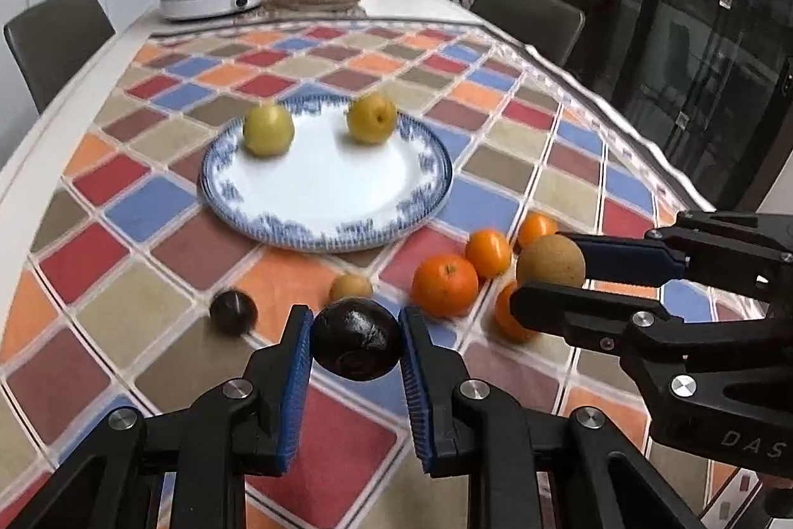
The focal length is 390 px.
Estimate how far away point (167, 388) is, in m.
0.191
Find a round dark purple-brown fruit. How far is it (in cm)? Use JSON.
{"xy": [354, 335], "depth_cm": 10.9}
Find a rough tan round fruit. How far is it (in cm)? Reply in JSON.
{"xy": [550, 258], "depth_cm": 12.8}
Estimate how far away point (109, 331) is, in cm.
21.1
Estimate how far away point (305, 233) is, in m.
0.271
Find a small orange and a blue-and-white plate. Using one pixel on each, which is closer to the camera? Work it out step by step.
Small orange: at (487, 249), depth ≈ 25.1 cm
Blue-and-white plate: at (336, 192), depth ≈ 31.7 cm
Depths: 25.1 < 31.7
Closer: small orange
